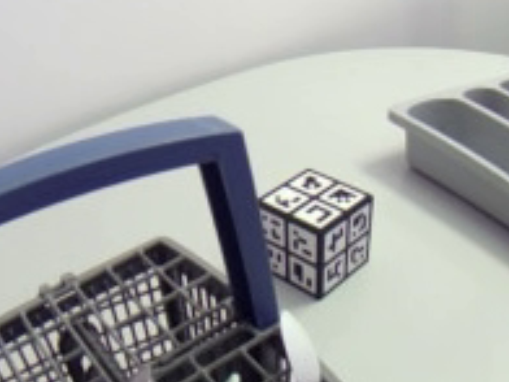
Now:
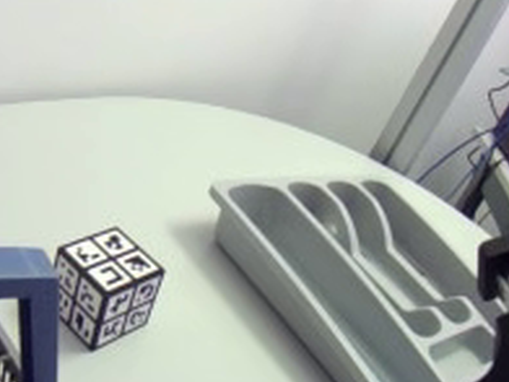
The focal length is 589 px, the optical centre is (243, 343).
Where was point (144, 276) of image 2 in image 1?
[353, 207]
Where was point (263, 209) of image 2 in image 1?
[448, 120]
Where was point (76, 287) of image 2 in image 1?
[285, 236]
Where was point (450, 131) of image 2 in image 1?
out of view
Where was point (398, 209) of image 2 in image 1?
out of view
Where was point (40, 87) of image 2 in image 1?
[182, 75]
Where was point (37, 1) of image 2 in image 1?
out of view
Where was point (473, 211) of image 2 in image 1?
out of view
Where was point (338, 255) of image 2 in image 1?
out of view
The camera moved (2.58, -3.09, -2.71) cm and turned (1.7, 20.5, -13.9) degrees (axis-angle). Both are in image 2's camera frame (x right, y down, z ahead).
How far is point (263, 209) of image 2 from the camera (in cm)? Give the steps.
Match in image 1: (448, 120)
Lens distortion: too large to triangulate
Depth ≈ 61.0 cm
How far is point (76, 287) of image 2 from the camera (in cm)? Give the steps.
Match in image 1: (285, 236)
Lens distortion: small
Corrected for the turn = (285, 236) rotated by (-1.7, -20.5, 13.9) degrees = (96, 238)
Parallax in y = 238 − 287 = -49 px
Pixels from centre = 238 − 343 = -105 px
Depth = (focal length × move down − pixels from centre × move ahead) ÷ parallax = (589 × (-3.09) − (-105) × (-2.71)) ÷ (-49) = (-1820.01 − 284.55) ÷ (-49) = -2104.56 ÷ (-49) = 43.0 cm
